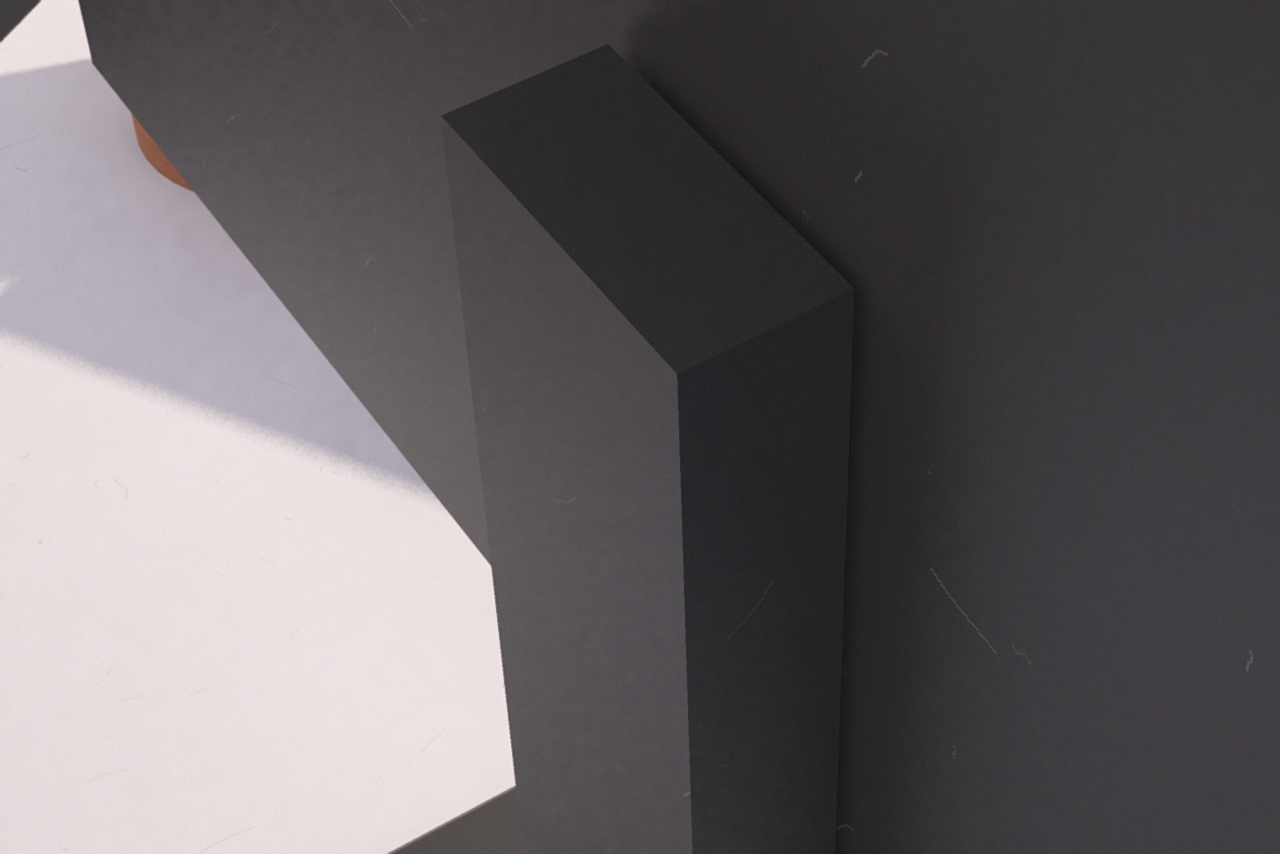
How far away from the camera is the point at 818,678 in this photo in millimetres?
379

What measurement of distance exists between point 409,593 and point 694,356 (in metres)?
0.349

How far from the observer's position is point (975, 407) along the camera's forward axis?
1.041ft

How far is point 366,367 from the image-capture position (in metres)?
0.527

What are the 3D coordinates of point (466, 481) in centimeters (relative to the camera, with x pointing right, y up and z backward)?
(-3.1, -1.0, -50.2)

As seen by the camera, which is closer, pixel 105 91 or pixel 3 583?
pixel 3 583

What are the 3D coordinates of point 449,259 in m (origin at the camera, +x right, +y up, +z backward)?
(-0.031, 0.028, -0.457)

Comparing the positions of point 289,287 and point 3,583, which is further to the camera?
point 3,583

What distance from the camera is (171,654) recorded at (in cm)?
65.1

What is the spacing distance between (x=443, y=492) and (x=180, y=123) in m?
0.108

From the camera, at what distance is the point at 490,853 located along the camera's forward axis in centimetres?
59.8

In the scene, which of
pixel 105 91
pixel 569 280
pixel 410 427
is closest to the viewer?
pixel 569 280

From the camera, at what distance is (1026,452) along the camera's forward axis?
31.1 centimetres

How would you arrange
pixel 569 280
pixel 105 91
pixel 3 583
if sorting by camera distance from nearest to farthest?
pixel 569 280
pixel 3 583
pixel 105 91

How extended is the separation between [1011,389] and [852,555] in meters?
0.063

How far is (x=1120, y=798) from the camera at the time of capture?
0.327m

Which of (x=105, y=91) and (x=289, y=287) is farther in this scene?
(x=105, y=91)

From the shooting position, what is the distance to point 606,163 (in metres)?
0.344

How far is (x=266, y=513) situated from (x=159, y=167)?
0.433ft

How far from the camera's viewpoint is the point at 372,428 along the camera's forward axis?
2.291 ft

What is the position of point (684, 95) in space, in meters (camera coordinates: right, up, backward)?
(0.006, 0.042, -0.350)

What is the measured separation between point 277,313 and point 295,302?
178 millimetres

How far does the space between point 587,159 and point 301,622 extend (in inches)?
12.99
